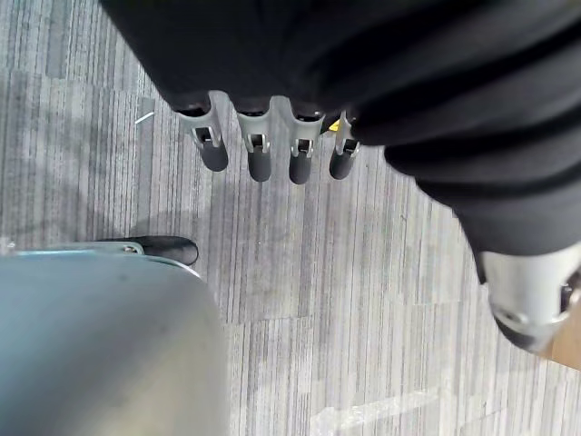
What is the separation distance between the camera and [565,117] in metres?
0.060

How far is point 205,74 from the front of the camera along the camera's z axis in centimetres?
8.3

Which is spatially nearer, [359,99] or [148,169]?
[359,99]

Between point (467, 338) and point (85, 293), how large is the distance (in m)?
1.097

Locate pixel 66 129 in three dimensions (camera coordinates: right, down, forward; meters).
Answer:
(-0.414, -0.189, 0.515)

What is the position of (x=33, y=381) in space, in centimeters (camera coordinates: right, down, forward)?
(-9.1, 5.1, 9.8)

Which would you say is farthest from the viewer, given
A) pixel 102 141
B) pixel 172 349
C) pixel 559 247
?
pixel 102 141

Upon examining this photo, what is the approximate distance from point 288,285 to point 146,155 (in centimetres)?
40.5

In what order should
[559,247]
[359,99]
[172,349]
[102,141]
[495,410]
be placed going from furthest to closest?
1. [495,410]
2. [102,141]
3. [172,349]
4. [559,247]
5. [359,99]

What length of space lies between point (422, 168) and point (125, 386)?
133mm

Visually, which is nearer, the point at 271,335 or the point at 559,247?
the point at 559,247

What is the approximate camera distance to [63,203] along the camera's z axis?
0.519 meters

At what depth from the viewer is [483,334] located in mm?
979

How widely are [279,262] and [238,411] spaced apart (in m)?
0.339

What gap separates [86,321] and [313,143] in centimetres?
13.9

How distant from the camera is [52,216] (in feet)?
1.683

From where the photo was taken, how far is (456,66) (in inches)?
2.05

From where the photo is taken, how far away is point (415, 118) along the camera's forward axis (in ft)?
0.203

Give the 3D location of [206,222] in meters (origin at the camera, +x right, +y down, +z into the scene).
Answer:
(-0.180, -0.024, 0.574)

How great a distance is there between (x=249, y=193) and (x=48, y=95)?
1.271 ft

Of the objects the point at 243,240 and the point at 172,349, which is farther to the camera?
the point at 243,240

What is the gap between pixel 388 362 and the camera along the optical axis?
805 mm

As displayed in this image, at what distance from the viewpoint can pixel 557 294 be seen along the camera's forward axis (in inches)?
4.72
